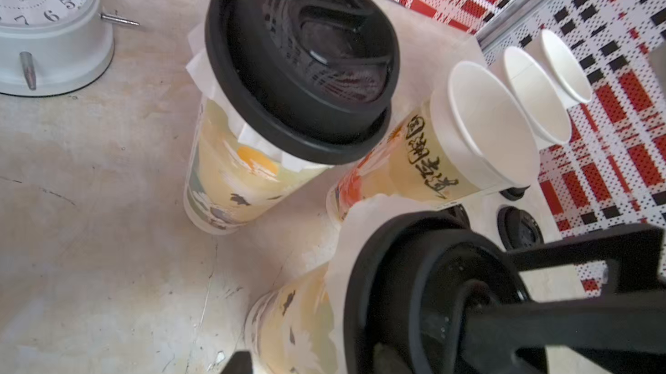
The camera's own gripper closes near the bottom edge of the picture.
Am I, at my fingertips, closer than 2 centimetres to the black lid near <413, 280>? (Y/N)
N.
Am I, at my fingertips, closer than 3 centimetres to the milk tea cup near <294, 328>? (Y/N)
N.
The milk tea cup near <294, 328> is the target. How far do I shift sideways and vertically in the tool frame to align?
0.7 centimetres left, 2.8 centimetres down.
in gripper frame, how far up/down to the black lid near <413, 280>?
2.3 centimetres up.
